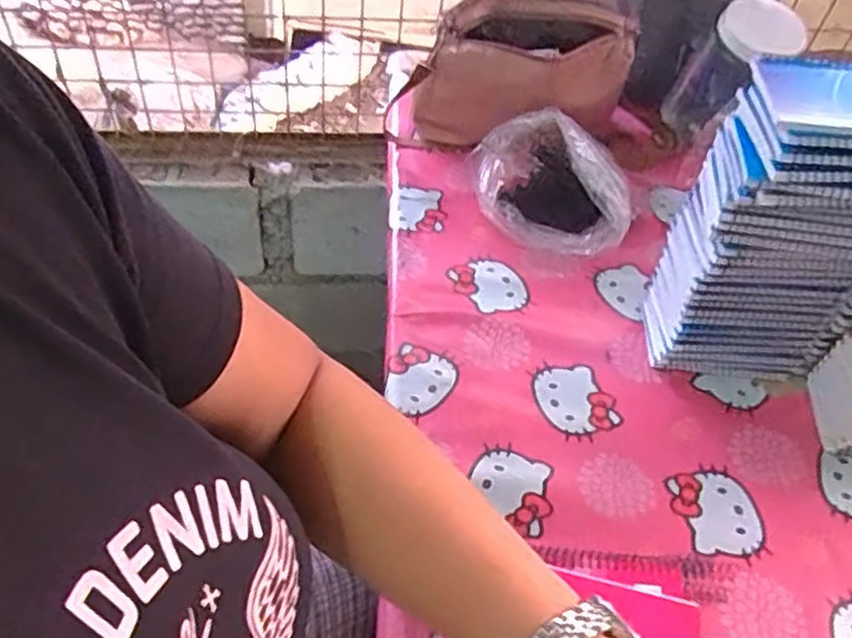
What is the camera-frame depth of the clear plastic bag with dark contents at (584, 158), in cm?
82.5
